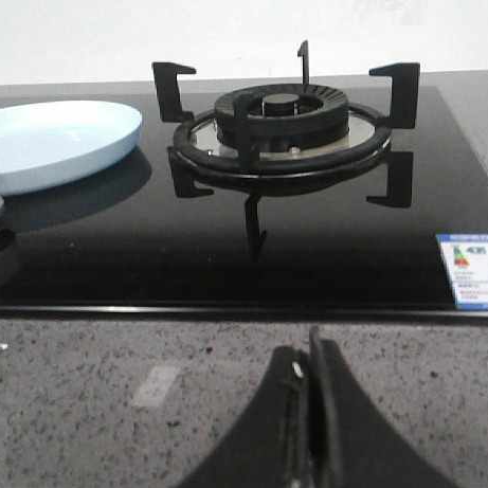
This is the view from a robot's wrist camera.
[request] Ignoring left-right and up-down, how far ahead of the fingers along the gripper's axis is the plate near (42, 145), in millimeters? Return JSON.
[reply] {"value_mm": 345}
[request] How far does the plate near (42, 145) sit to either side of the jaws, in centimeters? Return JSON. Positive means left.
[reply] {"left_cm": 22.1}
